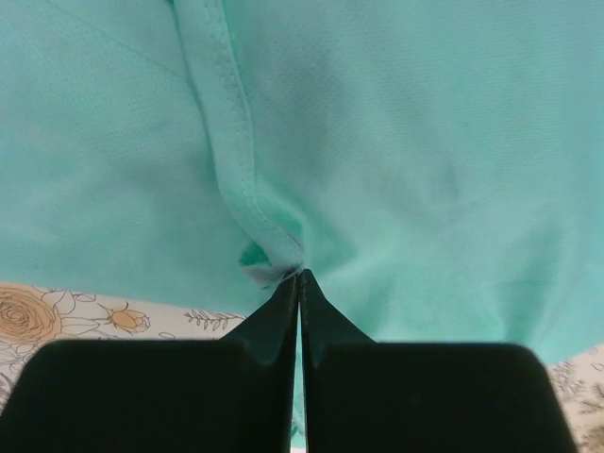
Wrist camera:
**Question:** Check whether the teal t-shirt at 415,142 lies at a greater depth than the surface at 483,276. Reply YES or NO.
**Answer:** NO.

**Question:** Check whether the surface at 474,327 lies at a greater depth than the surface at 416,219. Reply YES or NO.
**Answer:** YES.

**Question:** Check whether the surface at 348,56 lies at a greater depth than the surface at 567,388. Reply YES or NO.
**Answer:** NO.

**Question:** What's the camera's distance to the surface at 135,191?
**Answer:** 143 millimetres.

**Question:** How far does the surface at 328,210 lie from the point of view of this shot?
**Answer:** 147 millimetres.

